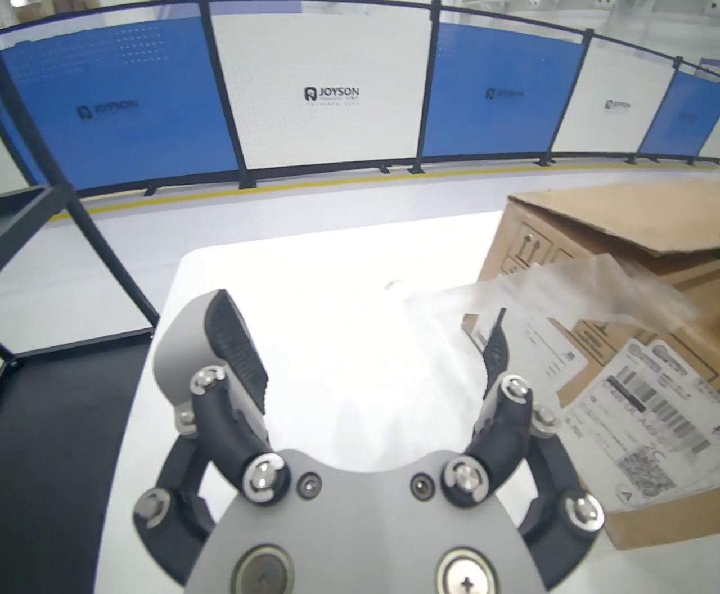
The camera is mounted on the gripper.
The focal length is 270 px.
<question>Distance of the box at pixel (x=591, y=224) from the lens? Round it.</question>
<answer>approx. 0.16 m</answer>
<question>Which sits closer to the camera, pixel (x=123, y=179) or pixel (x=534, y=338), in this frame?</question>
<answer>pixel (x=534, y=338)</answer>
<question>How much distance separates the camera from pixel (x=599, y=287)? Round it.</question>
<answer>approx. 0.16 m</answer>
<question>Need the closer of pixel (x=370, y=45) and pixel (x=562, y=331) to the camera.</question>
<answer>pixel (x=562, y=331)</answer>
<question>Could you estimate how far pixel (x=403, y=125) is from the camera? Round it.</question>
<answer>approx. 2.13 m</answer>
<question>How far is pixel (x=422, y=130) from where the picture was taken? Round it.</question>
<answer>approx. 2.19 m</answer>
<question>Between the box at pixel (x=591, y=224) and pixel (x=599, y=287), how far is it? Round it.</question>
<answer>approx. 0.04 m</answer>
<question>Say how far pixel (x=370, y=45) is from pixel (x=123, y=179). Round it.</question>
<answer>approx. 1.97 m</answer>
